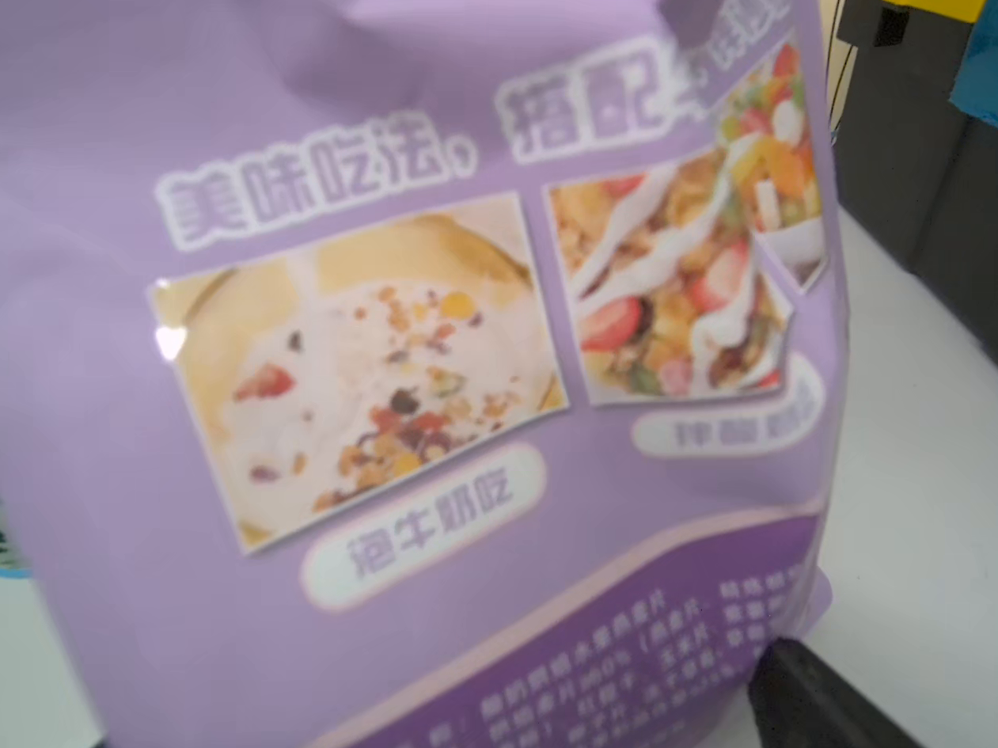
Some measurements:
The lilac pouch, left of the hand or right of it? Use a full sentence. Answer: To bring the tool in line with the lilac pouch, nudge it left.
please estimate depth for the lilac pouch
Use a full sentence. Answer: The distance from the camera to the lilac pouch is 0.058 m.
